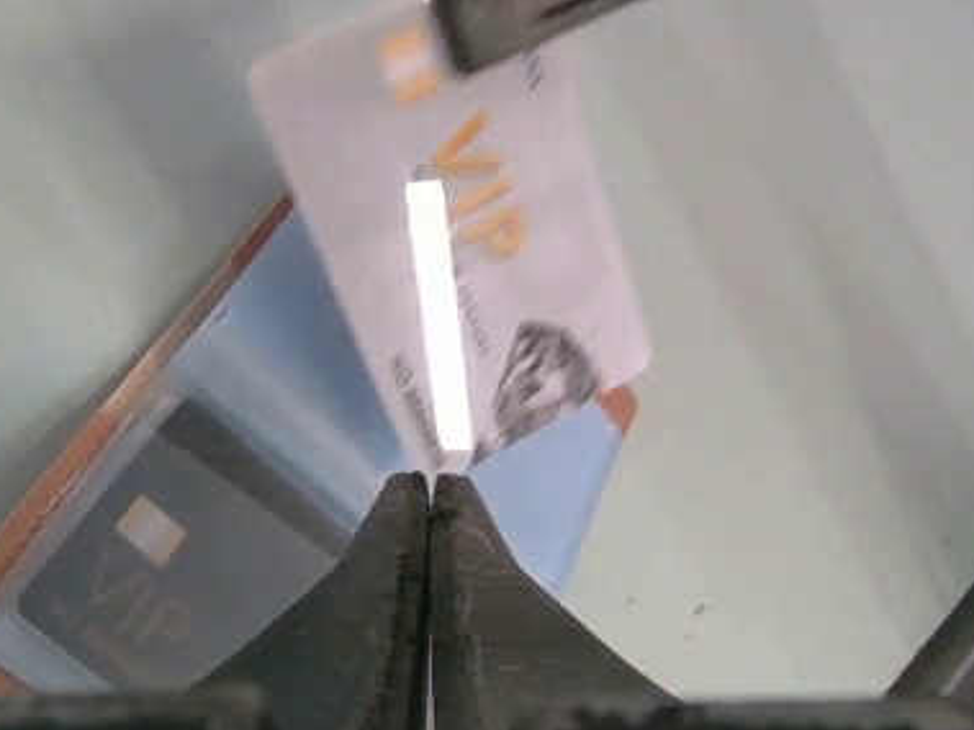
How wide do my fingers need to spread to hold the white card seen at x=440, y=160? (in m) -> 0.054 metres
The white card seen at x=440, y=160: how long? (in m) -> 0.083 metres
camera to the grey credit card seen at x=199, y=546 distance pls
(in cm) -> 19.9 centimetres
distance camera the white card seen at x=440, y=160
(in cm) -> 19.2 centimetres
